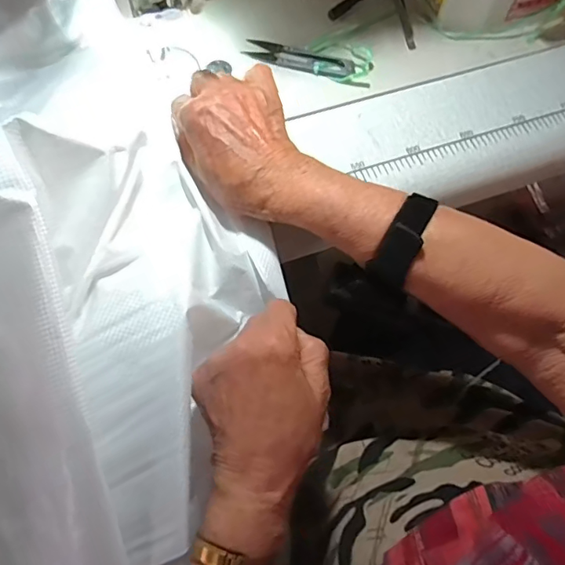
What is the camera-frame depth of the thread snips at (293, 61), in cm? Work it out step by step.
Opposite edges: (246, 51), (352, 74)
Real size parallel to the image plane ≈ 9.6 cm
Size in pixels = √((352 - 246)² + (74 - 51)²) = 108 px
Focal length ≈ 510 px
Distance = focal length × real size / size in pixels = 510 × 9.6 / 108 = 45.3 cm
